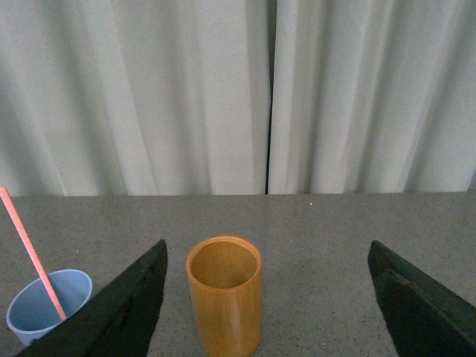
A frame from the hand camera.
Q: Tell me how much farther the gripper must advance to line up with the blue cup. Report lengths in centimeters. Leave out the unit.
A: 14.9
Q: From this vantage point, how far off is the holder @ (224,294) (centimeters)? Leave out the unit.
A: 28.4
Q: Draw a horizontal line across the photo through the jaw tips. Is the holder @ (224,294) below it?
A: yes
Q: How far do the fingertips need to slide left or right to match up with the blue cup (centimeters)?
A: left: 23.1
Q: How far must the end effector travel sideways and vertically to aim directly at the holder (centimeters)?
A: left: 2.2, down: 16.6
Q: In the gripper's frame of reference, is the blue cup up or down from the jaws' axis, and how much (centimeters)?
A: down: 22.1
